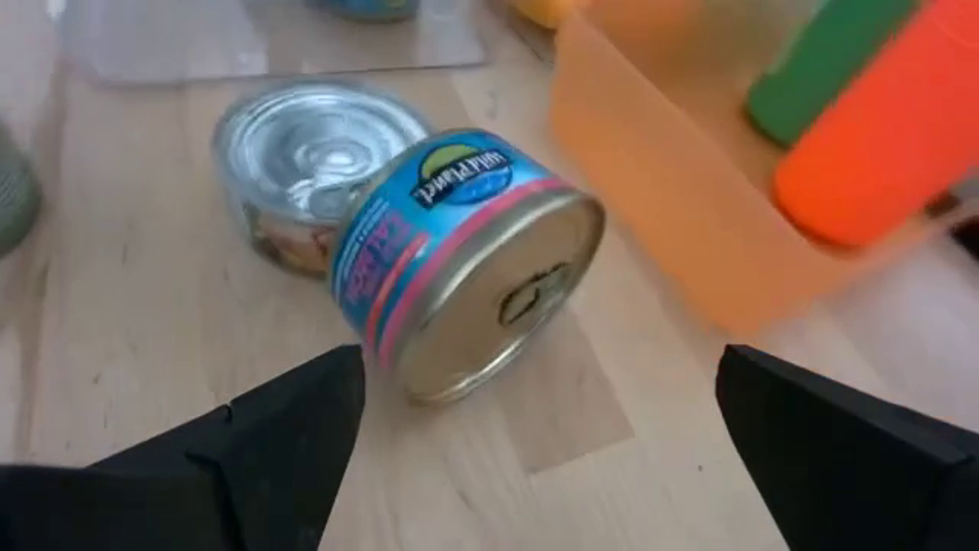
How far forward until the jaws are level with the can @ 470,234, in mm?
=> 23 mm
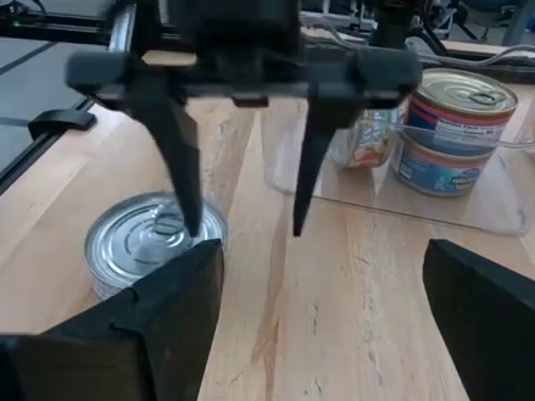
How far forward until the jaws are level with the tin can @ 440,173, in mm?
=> 215 mm
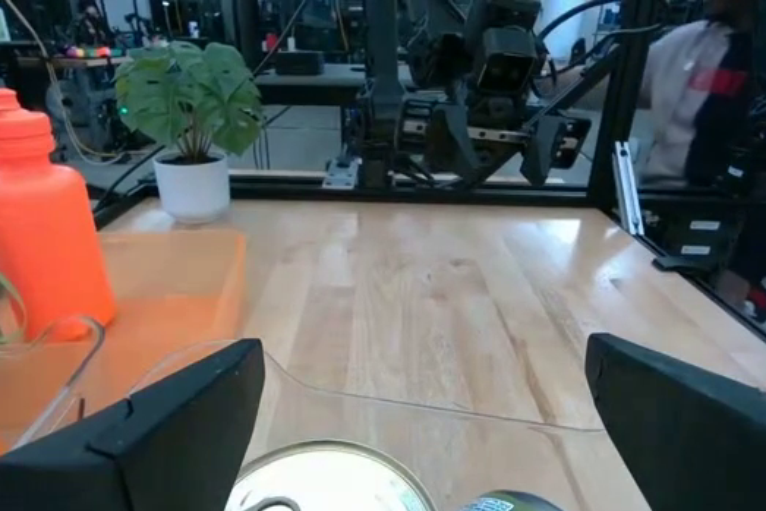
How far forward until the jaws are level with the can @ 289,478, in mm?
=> 126 mm
